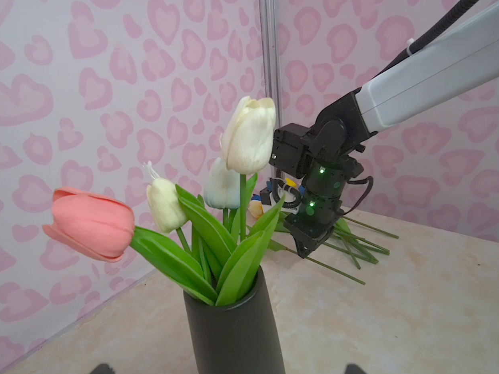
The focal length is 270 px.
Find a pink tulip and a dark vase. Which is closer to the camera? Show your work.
Pink tulip: pixel (90, 222), depth ≈ 13.9 cm
Dark vase: pixel (239, 372), depth ≈ 23.1 cm
Compare the depths: 13.9 < 23.1
Closer to the camera: pink tulip
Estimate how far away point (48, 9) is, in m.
0.415
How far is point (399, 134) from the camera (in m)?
0.612
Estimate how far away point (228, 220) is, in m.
0.240
